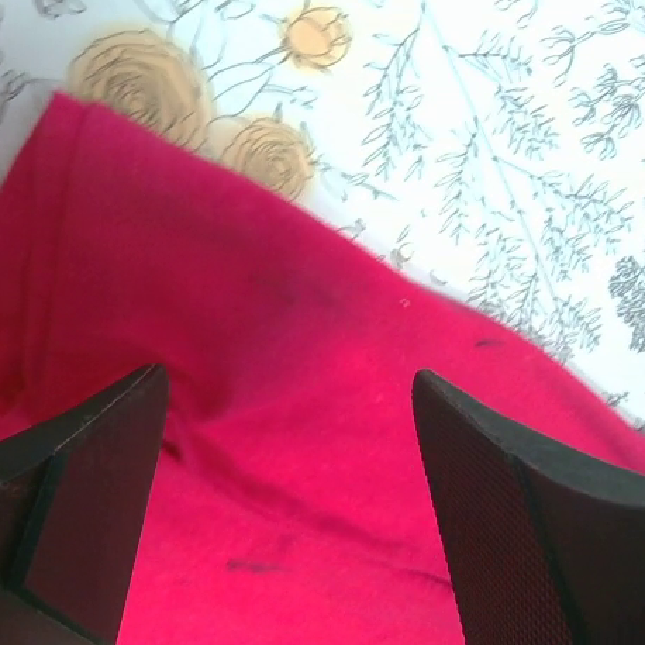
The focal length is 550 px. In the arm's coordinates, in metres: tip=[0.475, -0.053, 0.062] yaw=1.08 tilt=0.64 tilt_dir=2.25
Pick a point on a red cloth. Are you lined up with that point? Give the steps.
Red cloth: at (124, 254)
Where the gripper would land if lowered straight down: (265, 348)
Error right in the image ≈ -0.039 m
Error up in the image ≈ 0.032 m
Image right, in the arm's axes = (cos(yaw), sin(yaw)) = (cos(1.08), sin(1.08)) = (0.471, 0.882)
Image up, in the arm's axes = (-sin(yaw), cos(yaw)) = (-0.882, 0.471)
Move = error right * image right + error up * image up = -0.039 * (0.471, 0.882) + 0.032 * (-0.882, 0.471) = (-0.047, -0.019) m
Target = tip + move = (0.475, -0.053) + (-0.047, -0.019) = (0.428, -0.072) m
Length of the move = sqrt((-0.047)^2 + (-0.019)^2) = 0.051 m
Lined up (within 0.02 m)? 0.051 >= 0.02, so no
